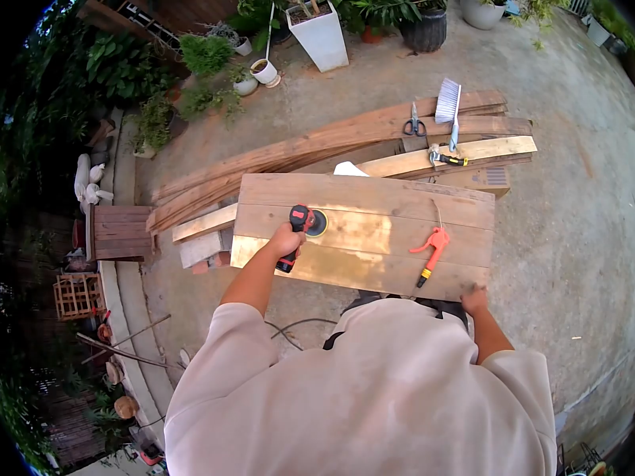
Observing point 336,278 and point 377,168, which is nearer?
point 336,278

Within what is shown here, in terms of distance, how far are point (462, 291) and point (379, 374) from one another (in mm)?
540

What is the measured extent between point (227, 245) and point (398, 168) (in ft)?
3.031

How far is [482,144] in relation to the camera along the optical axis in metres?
0.768

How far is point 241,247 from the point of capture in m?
0.919

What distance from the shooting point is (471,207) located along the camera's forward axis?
652 mm

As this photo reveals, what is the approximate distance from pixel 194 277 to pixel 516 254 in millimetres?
2389

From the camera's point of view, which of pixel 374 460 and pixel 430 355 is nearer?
pixel 374 460

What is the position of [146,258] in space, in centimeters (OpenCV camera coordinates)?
(-196.9, 20.6, 229.6)

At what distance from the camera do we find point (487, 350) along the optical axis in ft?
1.215

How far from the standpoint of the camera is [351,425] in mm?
186

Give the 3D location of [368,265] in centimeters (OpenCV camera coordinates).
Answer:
(16.1, 8.6, 75.8)

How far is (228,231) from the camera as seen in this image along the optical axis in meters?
1.311

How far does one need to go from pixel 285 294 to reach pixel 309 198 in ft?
3.212

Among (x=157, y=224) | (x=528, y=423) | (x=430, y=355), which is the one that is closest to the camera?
(x=528, y=423)

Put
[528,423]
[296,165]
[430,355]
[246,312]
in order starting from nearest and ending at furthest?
[528,423], [430,355], [246,312], [296,165]

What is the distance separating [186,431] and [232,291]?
0.317 metres

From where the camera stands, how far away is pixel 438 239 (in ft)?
2.191

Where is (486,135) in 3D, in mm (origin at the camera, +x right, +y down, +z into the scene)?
(693, -441, 776)

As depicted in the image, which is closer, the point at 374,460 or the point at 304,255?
the point at 374,460

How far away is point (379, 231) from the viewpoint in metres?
0.750

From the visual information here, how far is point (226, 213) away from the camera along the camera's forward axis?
3.864 ft

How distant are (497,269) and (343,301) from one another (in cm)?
96.4
